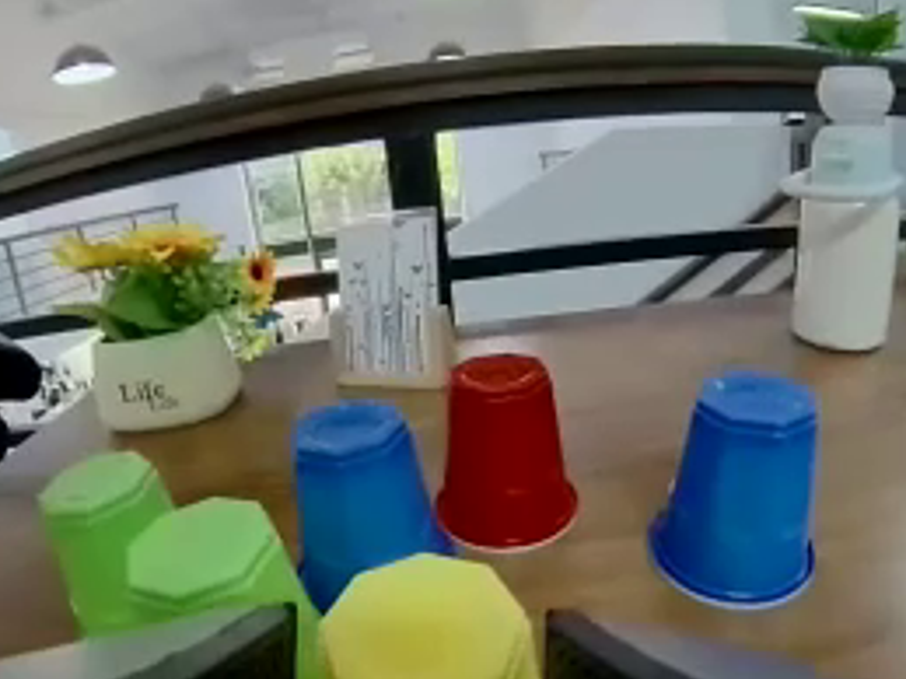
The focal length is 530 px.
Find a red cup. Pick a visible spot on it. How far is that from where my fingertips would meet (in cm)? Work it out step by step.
Where the fingertips would meet: at (382, 602), depth ≈ 10.7 cm
Red cup: at (505, 498), depth ≈ 23.6 cm
Ahead = object depth - fingertip depth = 23.6 - 10.7 = 12.9 cm
Right of the fingertips ≈ 4.9 cm
Down from the fingertips ≈ 1.4 cm
Straight-line distance = √(ahead² + right² + down²) = √(12.9² + 4.9² + 1.4²) = 13.9 cm
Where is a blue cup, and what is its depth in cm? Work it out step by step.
Pixel: (365, 505)
Edges: (301, 517), (422, 473)
Span in pixels = √((422 - 301)² + (517 - 473)²) = 129 px
Physical span ≈ 5.1 cm
Depth = focal length · physical span / span in pixels = 530 · 5.1 / 129 = 21.0 cm
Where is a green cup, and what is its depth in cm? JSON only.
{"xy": [208, 554], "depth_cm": 14.1}
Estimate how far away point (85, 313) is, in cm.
38.6
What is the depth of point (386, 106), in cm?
55.4
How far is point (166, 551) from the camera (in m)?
0.144
